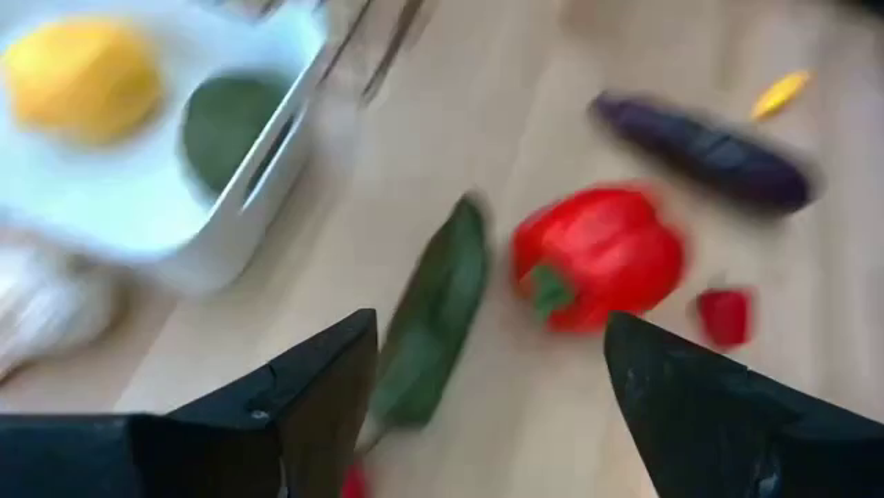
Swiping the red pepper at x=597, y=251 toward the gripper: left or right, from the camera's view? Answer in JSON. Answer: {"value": "left"}
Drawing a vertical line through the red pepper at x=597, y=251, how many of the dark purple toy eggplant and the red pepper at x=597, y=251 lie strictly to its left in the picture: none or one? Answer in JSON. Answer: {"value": "none"}
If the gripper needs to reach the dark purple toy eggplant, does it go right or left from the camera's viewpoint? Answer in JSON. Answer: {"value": "right"}
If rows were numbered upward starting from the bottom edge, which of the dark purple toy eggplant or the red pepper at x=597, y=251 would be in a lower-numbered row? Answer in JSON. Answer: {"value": "the red pepper"}
